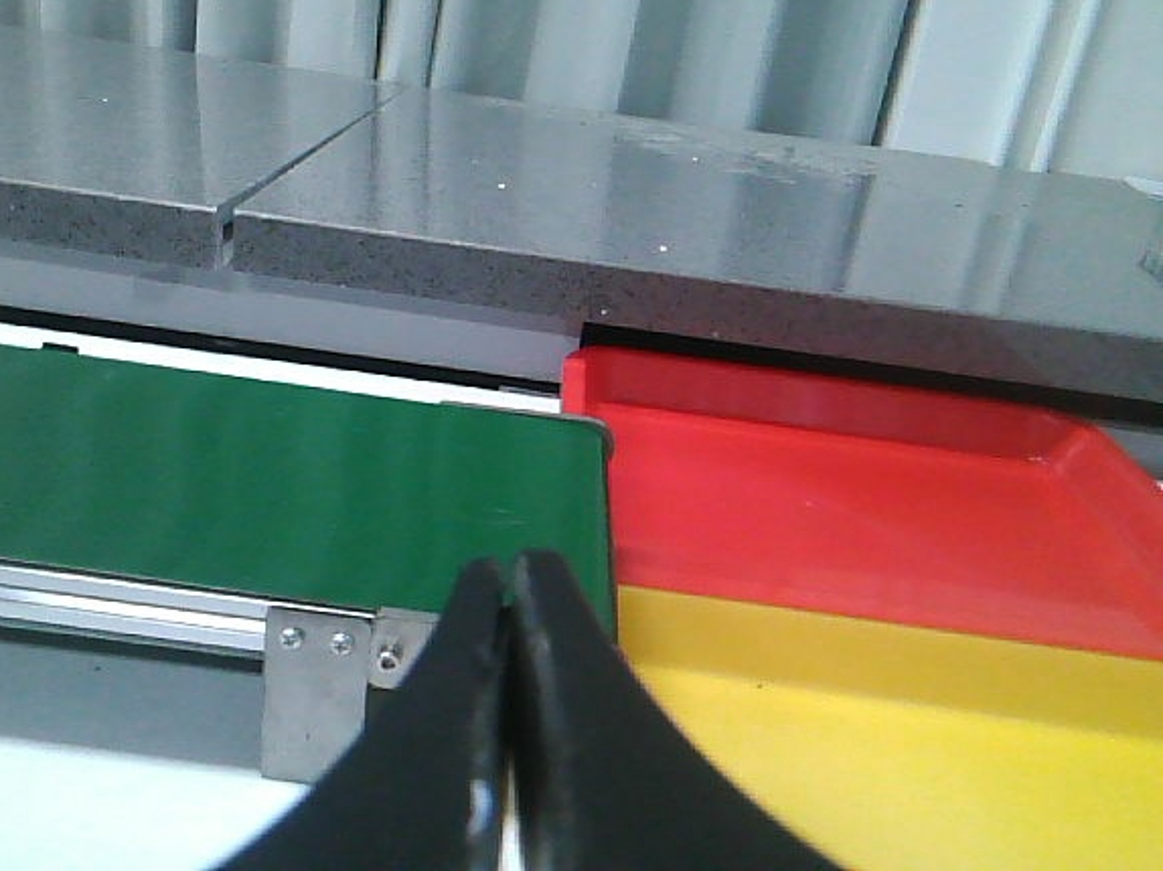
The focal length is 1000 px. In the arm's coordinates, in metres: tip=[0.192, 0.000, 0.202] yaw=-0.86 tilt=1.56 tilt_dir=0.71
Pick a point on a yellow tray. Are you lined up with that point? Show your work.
Yellow tray: pixel (912, 748)
Where the gripper would land if lowered vertically: below the picture
Error right in the picture ≈ 0.162 m
Error up in the picture ≈ 0.205 m
Picture right, in the arm's axes = (cos(yaw), sin(yaw)) = (cos(-0.86), sin(-0.86)) = (0.652, -0.758)
Picture up, in the arm's axes = (-sin(yaw), cos(yaw)) = (0.758, 0.652)
Move = error right × picture right + error up × picture up = 0.162 × (0.652, -0.758) + 0.205 × (0.758, 0.652) = (0.261, 0.011) m
Target = tip + move = (0.192, 0.000) + (0.261, 0.011) = (0.453, 0.011) m
Distance to move = √(0.261² + 0.011²) = 0.261 m
Lined up (within 0.02 m)? 0.261 ≥ 0.02, so no
